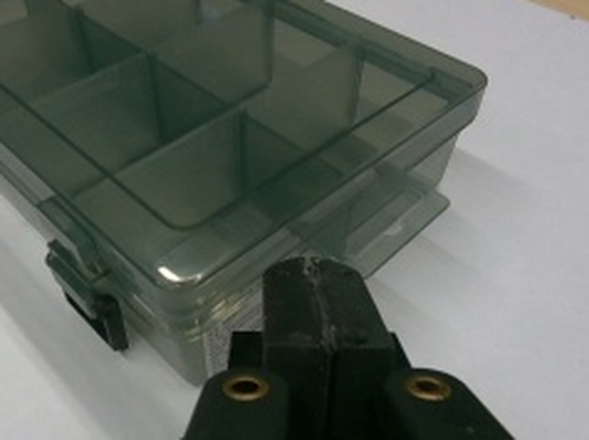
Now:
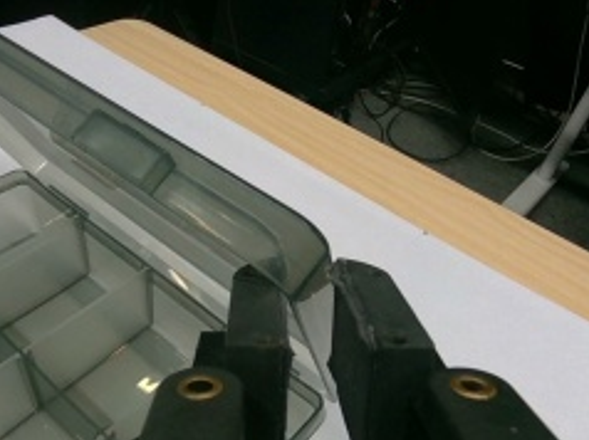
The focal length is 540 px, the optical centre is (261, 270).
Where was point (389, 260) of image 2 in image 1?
[529, 40]
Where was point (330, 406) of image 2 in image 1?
[469, 153]
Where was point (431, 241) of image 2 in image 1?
[579, 23]
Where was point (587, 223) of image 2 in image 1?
out of view
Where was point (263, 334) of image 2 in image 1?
on the gripper
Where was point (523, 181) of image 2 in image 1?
out of view
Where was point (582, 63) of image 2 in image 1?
out of view
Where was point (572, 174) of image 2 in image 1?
out of view
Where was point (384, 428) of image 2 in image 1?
on the gripper
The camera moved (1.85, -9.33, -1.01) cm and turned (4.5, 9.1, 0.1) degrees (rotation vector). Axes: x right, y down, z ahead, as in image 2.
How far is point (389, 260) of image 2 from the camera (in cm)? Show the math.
In image 1: (529, 40)
Lens distortion: small
With the camera's turn undone = (529, 40) rotated by (-4.5, -9.1, -0.1) degrees = (423, 100)
Disparity in y = 100 - 260 = -160 px
Pixels from centre = 100 - 270 = -170 px
Depth = (focal length · move down - pixels from centre · move ahead) / disparity = (540 · (-9.33) - (-170) · (-1.01)) / (-160) = (-5038.2 - 171.7) / (-160) = -5209.9 / (-160) = 32.6 cm
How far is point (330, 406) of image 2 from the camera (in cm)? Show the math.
In image 1: (469, 153)
Lens distortion: small
With the camera's turn undone = (469, 153) rotated by (-4.5, -9.1, -0.1) degrees = (373, 201)
Disparity in y = 201 - 406 = -205 px
Pixels from centre = 201 - 270 = -69 px
Depth = (focal length · move down - pixels from centre · move ahead) / disparity = (540 · (-9.33) - (-69) · (-1.01)) / (-205) = (-5038.2 - 69.69) / (-205) = -5107.89 / (-205) = 24.9 cm
